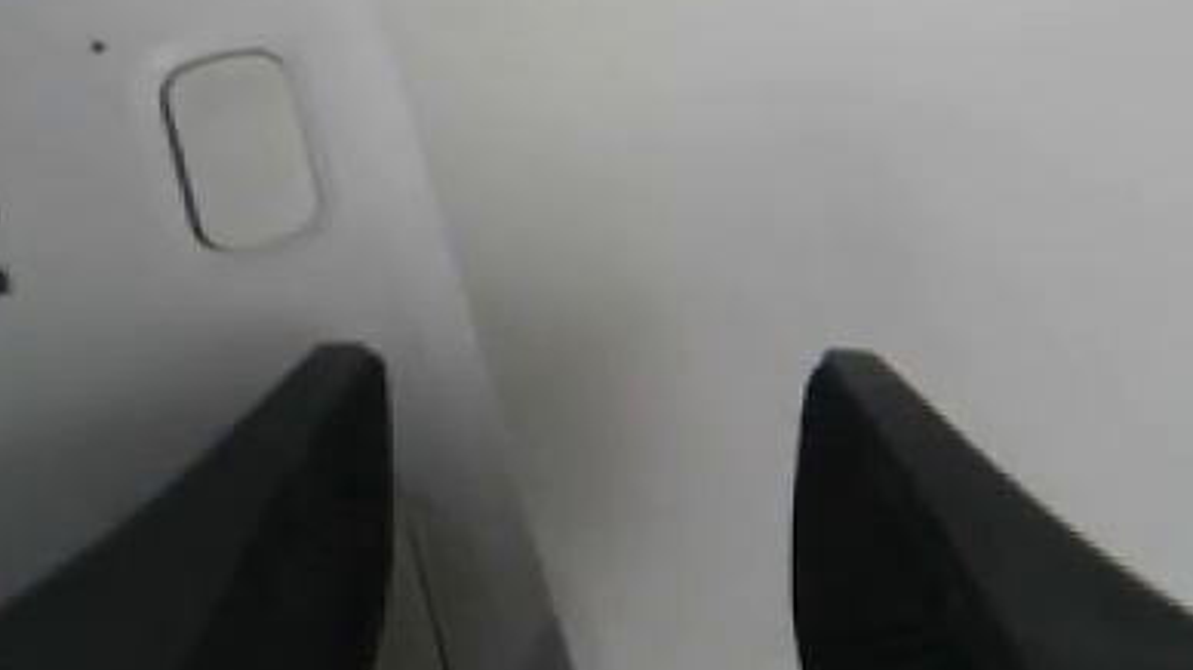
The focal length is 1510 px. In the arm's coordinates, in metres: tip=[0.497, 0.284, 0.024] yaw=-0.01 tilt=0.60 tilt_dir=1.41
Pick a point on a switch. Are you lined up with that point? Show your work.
Switch: at (410, 622)
Where the gripper would land if it went straight down: (541, 524)
Offset right in the image ≈ -0.014 m
Offset up in the image ≈ -0.008 m
Image right, in the arm's axes = (cos(yaw), sin(yaw)) = (cos(-0.01), sin(-0.01)) = (1.000, -0.010)
Image up, in the arm's axes = (-sin(yaw), cos(yaw)) = (0.010, 1.000)
Move = offset right × image right + offset up × image up = -0.014 × (1.000, -0.010) + (-0.008) × (0.010, 1.000) = (-0.014, -0.008) m
Goal = tip + move = (0.497, 0.284) + (-0.014, -0.008) = (0.483, 0.276) m
Distance to move = √((-0.014)² + (-0.008)²) = 0.016 m
Lined up (within 0.02 m)? 0.016 < 0.02, so yes
